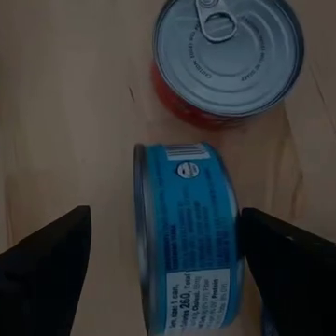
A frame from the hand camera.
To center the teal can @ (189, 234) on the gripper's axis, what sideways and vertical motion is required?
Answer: 0.7 cm right, 0.2 cm down.
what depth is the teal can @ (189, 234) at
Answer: 10.7 cm.
